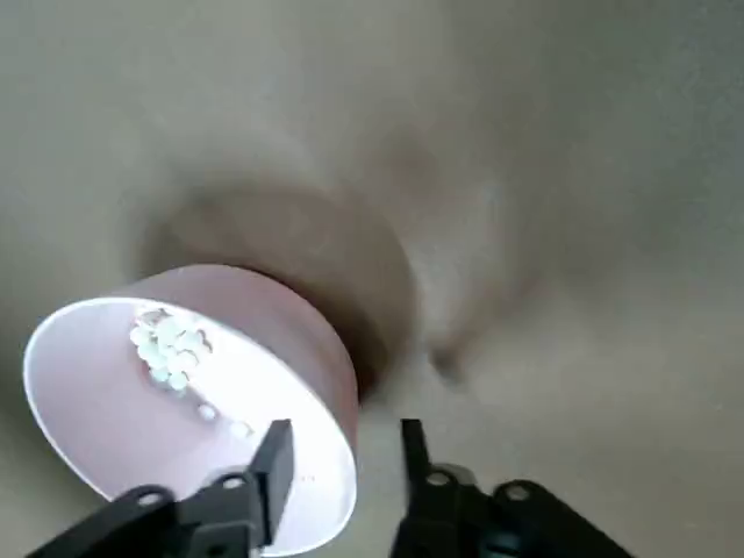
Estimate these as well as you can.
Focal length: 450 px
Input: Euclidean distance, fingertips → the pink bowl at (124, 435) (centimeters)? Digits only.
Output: 9.6
